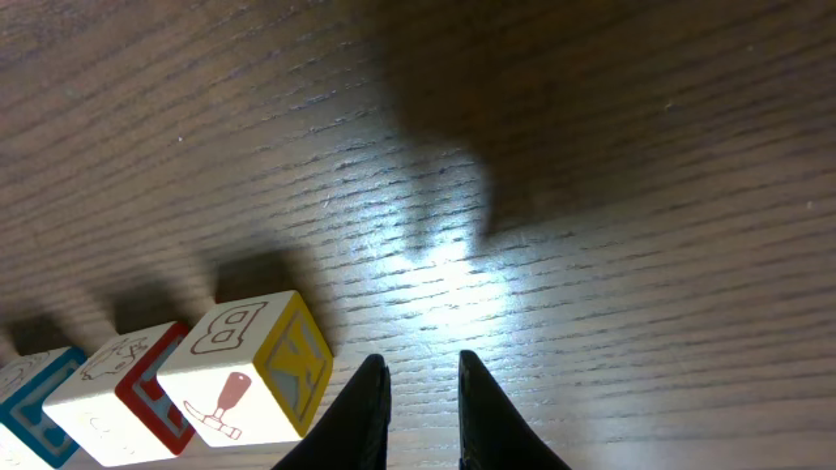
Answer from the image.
Tell me how the hand must move, in its own frame, to be at the blue-sided cube at 35,444. (in cm) Tell me briefly.
The blue-sided cube at 35,444 is 12.2 centimetres to the left, 4.7 centimetres down and 2.2 centimetres forward.
Give me the side offset to the red-faced cube at 111,409, measured from the fingertips. (in cm) Tell me briefly.
8.3 centimetres to the left.
camera image wise should i go up or down to be aiming at the red-faced cube at 111,409
Tell me briefly.
Down, in the camera frame.
How far away along the pointing direction is the red-faced cube at 111,409 from the gripper fingertips? (in cm) Tell me briefly.
1.2 centimetres in the pointing direction.
